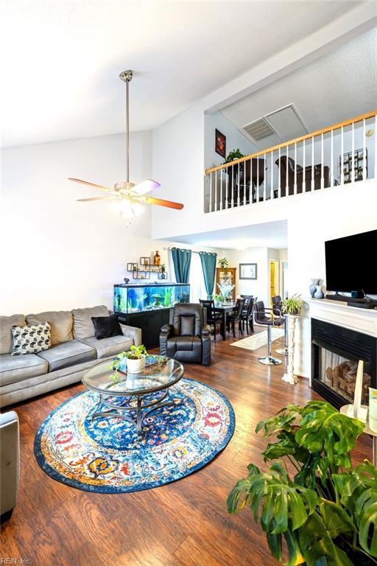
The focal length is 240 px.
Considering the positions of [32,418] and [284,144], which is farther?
[284,144]

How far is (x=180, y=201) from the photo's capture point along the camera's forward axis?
17.2 ft

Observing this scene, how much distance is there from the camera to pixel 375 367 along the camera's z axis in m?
2.25

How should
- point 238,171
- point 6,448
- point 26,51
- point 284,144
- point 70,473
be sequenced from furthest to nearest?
point 238,171, point 284,144, point 26,51, point 70,473, point 6,448

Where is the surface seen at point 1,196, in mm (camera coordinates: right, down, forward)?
(-2708, -1255, 3525)

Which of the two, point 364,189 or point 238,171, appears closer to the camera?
point 364,189

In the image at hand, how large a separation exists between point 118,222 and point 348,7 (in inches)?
181

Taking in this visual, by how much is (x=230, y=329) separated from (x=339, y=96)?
218 inches

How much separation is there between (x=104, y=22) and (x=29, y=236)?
9.45ft

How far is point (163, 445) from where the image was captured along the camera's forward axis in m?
2.12

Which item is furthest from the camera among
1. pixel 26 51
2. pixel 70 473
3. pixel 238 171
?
pixel 238 171

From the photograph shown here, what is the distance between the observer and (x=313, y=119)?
5.39m

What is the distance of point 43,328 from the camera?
11.4 ft

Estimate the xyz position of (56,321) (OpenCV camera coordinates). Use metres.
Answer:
(-2.08, 0.61, 3.82)

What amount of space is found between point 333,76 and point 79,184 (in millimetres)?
4836

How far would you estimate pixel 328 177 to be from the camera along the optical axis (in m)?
4.28

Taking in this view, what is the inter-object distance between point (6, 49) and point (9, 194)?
6.34 ft

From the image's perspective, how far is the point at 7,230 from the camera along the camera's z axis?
3584mm

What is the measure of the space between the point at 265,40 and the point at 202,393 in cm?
493

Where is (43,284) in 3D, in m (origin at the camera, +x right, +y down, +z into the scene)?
(-2.39, 0.02, 4.01)

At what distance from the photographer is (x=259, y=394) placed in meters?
3.06

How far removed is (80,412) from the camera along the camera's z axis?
2.67 m

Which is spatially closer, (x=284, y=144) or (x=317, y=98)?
(x=284, y=144)
